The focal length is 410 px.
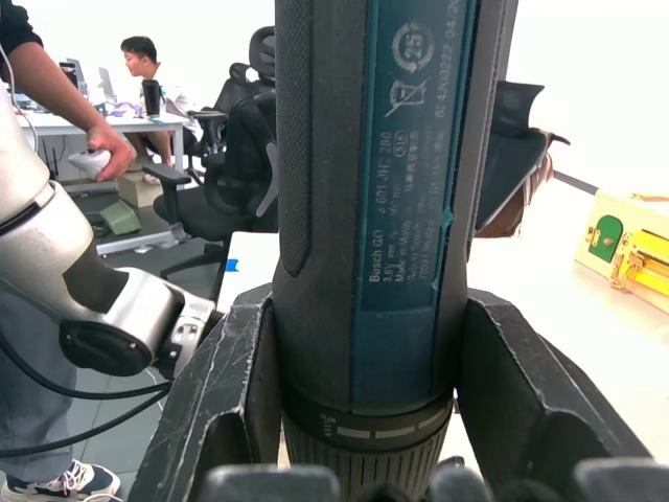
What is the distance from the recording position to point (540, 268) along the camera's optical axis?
2.269ft

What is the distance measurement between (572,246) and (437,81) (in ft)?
2.833

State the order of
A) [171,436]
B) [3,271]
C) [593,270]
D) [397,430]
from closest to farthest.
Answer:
[171,436] < [397,430] < [3,271] < [593,270]

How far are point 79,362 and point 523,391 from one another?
12.85 inches

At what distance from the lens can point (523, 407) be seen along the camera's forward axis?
0.198 feet

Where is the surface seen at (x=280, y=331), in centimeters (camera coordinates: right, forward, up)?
(-1.1, 7.8, -1.6)

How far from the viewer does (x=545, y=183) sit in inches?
49.43

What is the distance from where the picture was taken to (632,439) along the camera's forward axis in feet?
0.181

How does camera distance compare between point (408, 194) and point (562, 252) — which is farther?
point (562, 252)

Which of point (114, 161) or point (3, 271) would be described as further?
point (114, 161)

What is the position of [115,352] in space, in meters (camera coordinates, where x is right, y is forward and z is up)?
(-0.158, 0.288, -0.075)

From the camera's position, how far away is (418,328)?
0.070m

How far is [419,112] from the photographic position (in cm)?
5.8

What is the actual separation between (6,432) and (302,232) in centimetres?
102.6

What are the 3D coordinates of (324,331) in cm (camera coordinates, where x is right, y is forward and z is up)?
(-0.2, 7.1, -1.4)

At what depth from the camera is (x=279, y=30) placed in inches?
2.44

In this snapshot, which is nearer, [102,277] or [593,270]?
[102,277]

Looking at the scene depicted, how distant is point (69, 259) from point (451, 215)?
0.298m

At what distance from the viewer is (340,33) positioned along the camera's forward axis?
0.056 meters

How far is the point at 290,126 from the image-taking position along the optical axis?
64mm

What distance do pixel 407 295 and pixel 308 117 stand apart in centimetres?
3.2

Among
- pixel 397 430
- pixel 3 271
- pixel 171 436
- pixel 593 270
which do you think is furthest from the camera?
pixel 593 270

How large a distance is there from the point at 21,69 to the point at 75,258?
67.4 cm
